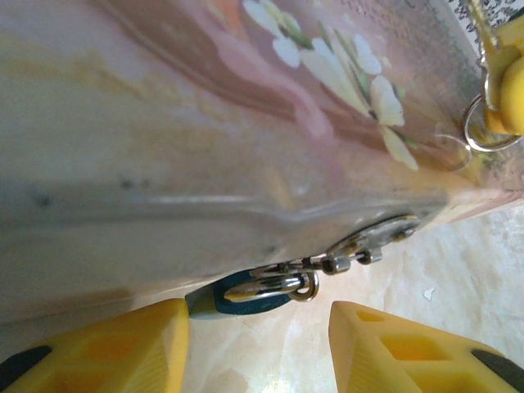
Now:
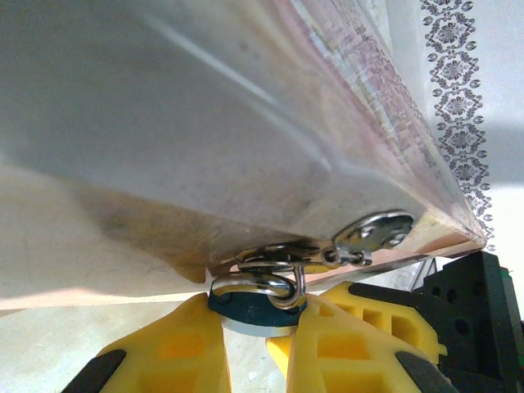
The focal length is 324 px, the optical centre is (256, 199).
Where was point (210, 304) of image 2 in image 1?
on the gripper
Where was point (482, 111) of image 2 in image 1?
out of view
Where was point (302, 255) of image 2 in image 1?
moved
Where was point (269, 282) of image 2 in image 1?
moved
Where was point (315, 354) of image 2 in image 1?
on the gripper
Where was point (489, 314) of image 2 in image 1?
out of view
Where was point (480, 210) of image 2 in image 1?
out of view
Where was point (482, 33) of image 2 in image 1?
out of view
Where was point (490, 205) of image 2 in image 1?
out of view
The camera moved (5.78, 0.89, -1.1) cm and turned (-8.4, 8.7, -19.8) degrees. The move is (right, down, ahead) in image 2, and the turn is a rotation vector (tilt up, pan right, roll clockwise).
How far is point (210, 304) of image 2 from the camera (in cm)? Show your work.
Same point in image 1: it moves with the camera, so can't triangulate
Estimated depth ≈ 8.5 cm
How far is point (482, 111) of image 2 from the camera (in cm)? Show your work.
Same point in image 1: out of view, so can't triangulate
Estimated depth ≈ 52.9 cm
